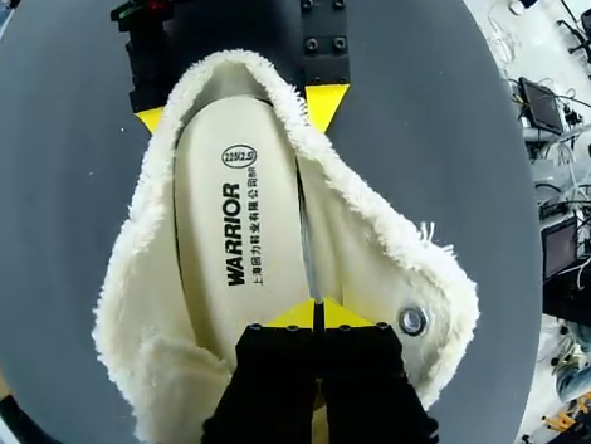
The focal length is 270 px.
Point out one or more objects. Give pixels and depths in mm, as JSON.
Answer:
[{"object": "seated insole", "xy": [237, 249], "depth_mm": 120}]

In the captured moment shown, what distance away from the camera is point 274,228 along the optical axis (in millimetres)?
121

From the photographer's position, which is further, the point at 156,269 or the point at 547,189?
the point at 547,189

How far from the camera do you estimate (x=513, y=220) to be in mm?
155

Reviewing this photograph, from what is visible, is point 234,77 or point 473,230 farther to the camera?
point 473,230

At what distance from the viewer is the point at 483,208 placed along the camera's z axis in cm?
15.4

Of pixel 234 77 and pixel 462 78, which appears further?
pixel 462 78

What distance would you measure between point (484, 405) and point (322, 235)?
0.240 metres

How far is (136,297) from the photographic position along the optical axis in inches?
2.92

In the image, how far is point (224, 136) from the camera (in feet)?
0.395

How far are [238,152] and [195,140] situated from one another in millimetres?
22

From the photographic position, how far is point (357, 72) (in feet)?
0.496

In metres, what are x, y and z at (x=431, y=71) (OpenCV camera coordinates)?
(0.098, -0.110, 0.153)

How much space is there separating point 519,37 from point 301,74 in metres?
2.076

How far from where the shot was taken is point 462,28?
6.07 inches

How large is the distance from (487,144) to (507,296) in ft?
0.401

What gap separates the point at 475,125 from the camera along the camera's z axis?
6.06 inches

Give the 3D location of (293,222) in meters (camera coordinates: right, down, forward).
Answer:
(-0.001, 0.000, 0.121)
